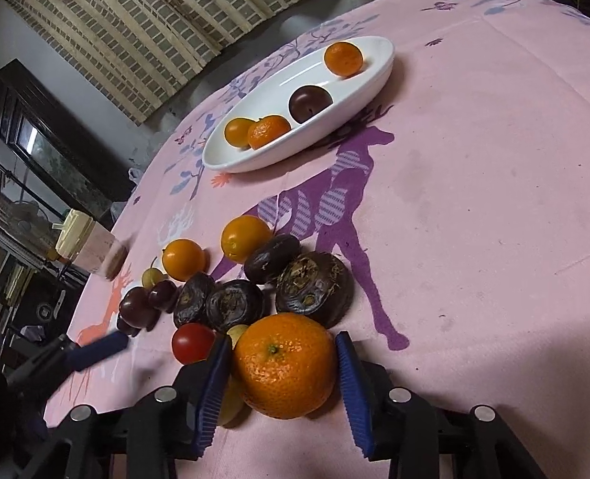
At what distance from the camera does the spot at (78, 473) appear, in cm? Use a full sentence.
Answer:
The estimated depth of the spot at (78, 473) from the camera is 3.5 cm.
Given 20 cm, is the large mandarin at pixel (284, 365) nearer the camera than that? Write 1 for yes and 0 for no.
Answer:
1
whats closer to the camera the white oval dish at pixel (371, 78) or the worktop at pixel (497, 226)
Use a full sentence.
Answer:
Out of the white oval dish at pixel (371, 78) and the worktop at pixel (497, 226), closest to the camera is the worktop.
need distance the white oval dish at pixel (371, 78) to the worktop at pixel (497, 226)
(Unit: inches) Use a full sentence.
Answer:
The Euclidean distance from the white oval dish at pixel (371, 78) to the worktop at pixel (497, 226) measures 6.2 in.
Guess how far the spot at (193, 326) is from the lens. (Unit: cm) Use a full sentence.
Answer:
The camera is separated from the spot at (193, 326) by 17.1 cm.
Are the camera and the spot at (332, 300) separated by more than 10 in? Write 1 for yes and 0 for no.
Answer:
0
